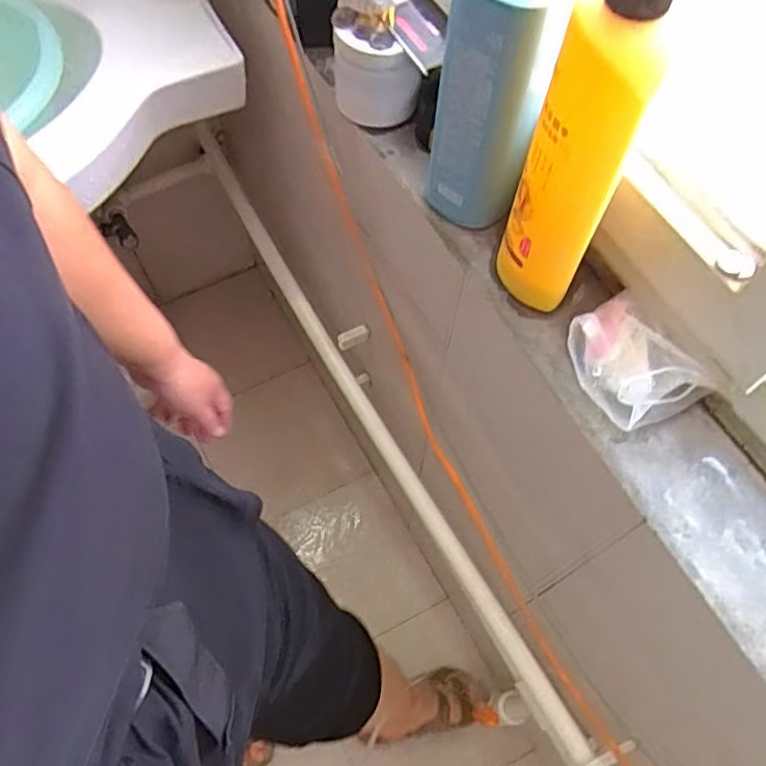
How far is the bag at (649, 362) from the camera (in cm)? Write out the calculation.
Edges: (582, 313), (676, 416)
Physical span ~ 10.5 cm
Apparent span = sqrt((676 - 582)**2 + (416 - 313)**2) = 139 px
Focal length ~ 610 px
Distance = focal length * physical span / apparent span = 610 * 10.5 / 139 = 46.1 cm
